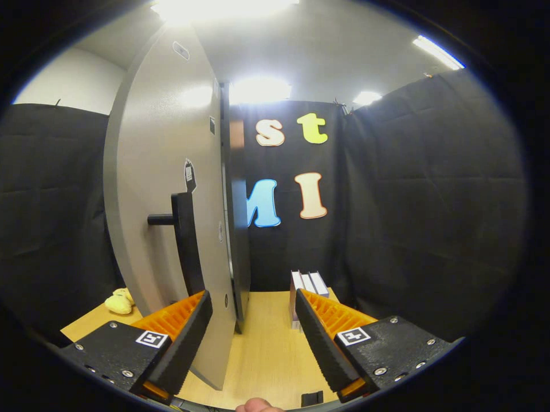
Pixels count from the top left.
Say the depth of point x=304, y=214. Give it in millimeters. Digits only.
1066
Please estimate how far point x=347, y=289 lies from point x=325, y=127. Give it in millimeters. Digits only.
1163
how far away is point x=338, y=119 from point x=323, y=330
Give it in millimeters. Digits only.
1354
